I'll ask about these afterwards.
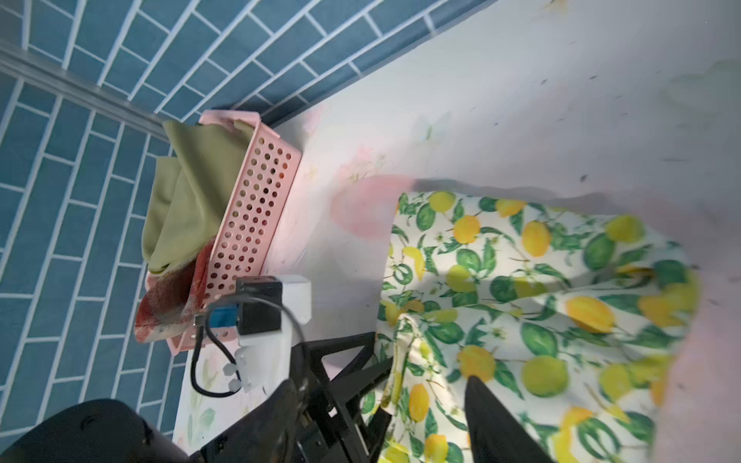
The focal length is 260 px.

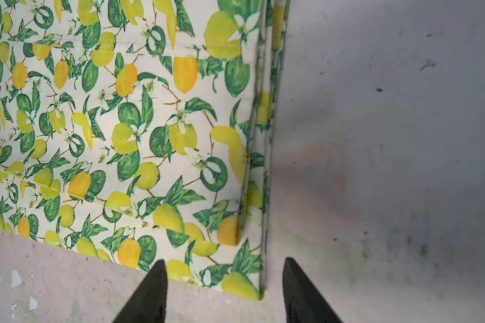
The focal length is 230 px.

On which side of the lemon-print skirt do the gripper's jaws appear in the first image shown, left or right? left
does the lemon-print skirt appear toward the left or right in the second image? left
